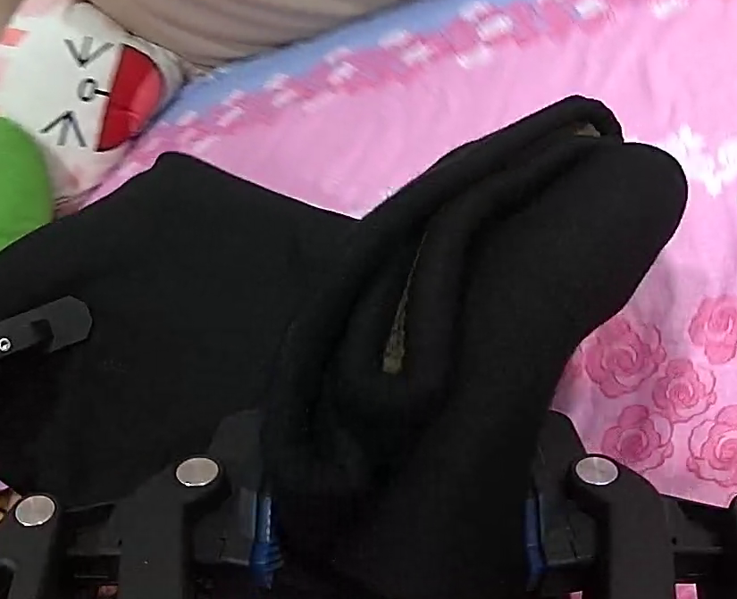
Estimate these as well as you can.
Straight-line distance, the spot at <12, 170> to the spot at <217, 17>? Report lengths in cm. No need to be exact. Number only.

40

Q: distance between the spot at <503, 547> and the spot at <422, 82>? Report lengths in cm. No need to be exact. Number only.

50

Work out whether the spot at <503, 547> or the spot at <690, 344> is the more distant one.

spot at <690, 344>

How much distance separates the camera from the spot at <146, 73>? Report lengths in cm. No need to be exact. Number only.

83

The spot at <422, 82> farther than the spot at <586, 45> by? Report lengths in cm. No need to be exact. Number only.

12

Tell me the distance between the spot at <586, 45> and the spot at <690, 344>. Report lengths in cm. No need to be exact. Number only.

29

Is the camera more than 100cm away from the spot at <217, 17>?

No

